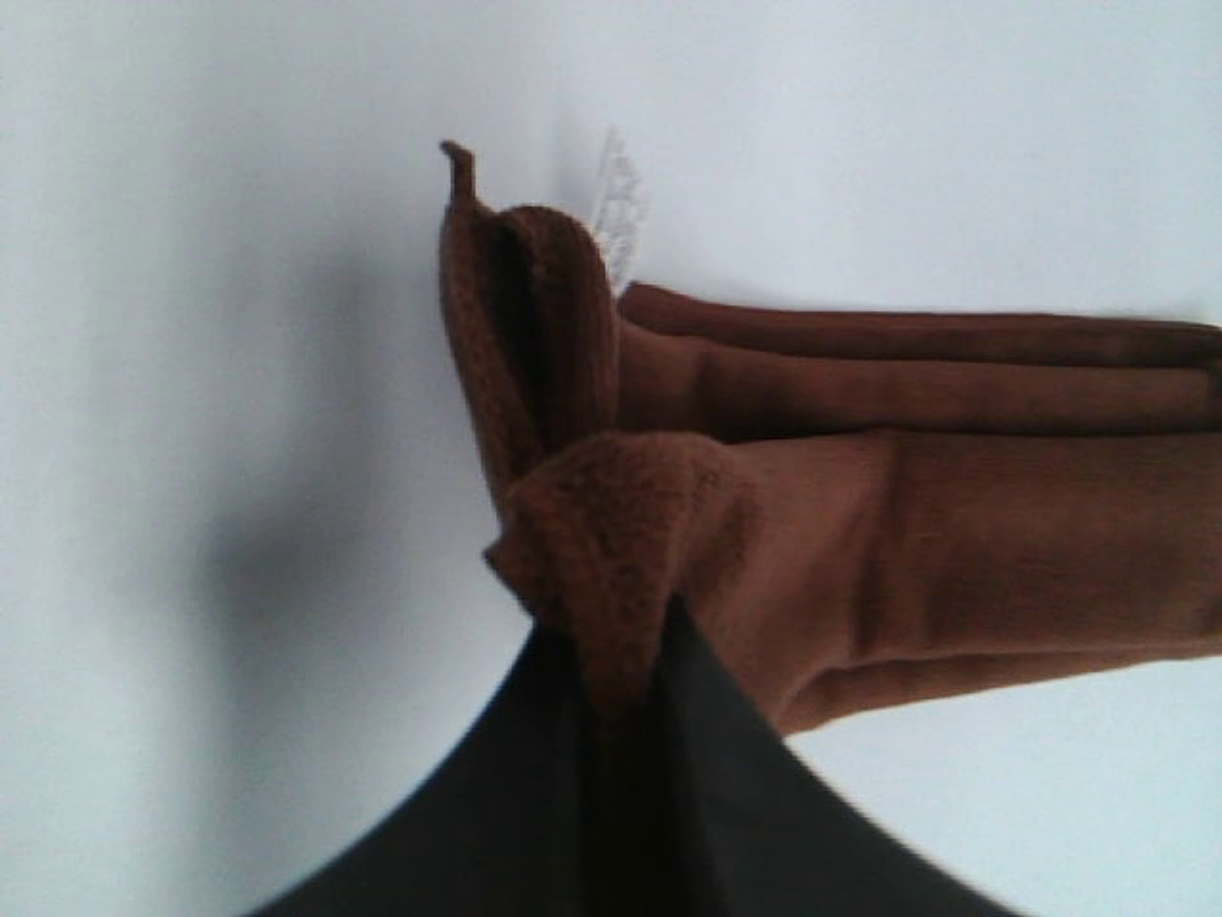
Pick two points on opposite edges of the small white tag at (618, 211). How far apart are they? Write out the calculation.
Real span ~ 1.4 cm
Edges: (594, 206), (644, 217)
Apparent span = sqrt((644 - 594)**2 + (217 - 206)**2) = 51 px
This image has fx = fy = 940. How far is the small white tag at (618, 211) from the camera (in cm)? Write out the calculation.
Depth = focal length * real span / apparent span = 940 * 1.4 / 51 = 25.8 cm
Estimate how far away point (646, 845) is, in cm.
9.2
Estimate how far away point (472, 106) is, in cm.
22.9
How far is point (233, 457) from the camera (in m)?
0.22
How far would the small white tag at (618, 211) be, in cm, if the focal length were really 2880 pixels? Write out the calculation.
Depth = focal length * real span / apparent span = 2880 * 1.4 / 51 = 79.1 cm
